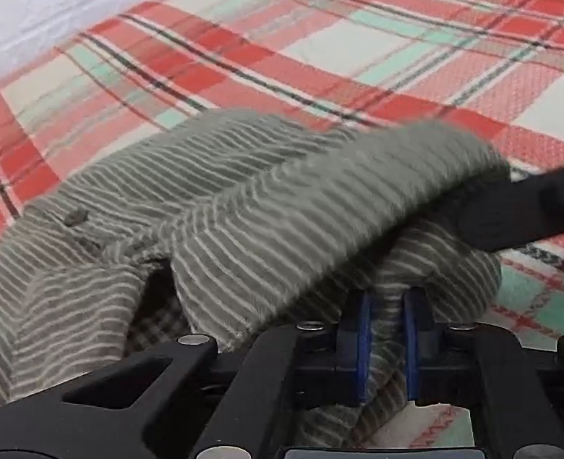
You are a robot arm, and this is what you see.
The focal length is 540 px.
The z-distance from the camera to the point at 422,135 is 17cm.
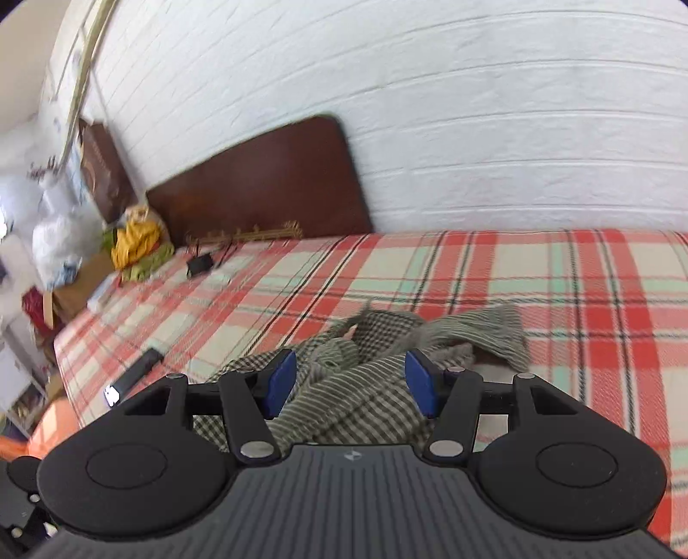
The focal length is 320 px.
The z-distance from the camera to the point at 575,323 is 27cm.
